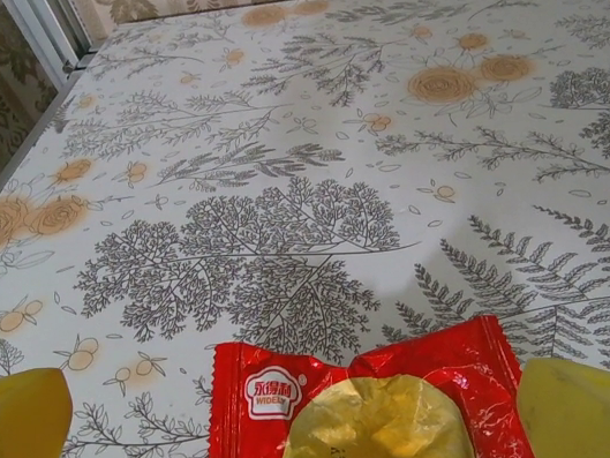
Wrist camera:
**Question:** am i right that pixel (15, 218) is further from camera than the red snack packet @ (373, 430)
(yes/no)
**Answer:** Yes.

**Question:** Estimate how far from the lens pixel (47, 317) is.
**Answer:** Approximately 20.5 centimeters.

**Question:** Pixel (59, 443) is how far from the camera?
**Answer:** Approximately 9.0 centimeters.

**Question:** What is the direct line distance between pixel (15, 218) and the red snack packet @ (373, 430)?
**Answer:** Approximately 23.2 centimeters.

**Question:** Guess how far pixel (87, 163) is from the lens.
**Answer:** Approximately 28.0 centimeters.

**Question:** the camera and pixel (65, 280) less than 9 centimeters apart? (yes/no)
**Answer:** No.

